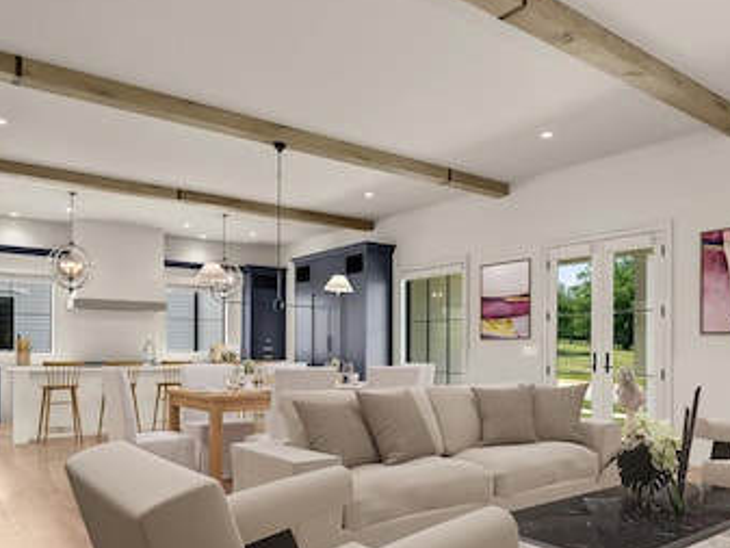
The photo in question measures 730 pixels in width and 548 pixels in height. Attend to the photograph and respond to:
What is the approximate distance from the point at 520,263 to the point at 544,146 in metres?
1.58

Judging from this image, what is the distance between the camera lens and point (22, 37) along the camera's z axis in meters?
4.36

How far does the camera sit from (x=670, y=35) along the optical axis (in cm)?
388

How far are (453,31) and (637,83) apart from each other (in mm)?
1254

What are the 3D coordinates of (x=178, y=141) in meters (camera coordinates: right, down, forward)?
(-1.62, -1.16, 6.38)

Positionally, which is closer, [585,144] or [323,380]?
[323,380]

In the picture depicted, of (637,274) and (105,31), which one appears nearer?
(105,31)

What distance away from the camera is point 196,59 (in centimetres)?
458

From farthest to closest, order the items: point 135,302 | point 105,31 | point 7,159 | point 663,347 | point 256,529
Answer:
1. point 135,302
2. point 7,159
3. point 663,347
4. point 105,31
5. point 256,529

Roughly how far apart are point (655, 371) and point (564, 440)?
213 cm

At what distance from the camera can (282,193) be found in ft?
27.7

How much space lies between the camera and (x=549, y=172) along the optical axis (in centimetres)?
696

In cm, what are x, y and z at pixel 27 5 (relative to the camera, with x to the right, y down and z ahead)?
(-177, -142, 396)

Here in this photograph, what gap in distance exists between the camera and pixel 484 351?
25.2 feet

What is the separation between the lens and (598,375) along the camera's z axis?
6276mm

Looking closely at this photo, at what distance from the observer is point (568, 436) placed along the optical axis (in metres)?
4.03

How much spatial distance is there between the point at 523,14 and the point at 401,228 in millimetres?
5942

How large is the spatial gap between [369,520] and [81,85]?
11.6ft

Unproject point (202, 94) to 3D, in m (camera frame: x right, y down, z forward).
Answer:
(-1.15, -1.29, 5.20)

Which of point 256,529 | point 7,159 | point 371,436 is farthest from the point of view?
point 7,159

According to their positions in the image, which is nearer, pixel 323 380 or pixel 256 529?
pixel 256 529

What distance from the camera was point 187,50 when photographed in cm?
445

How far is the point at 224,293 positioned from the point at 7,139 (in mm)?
2342
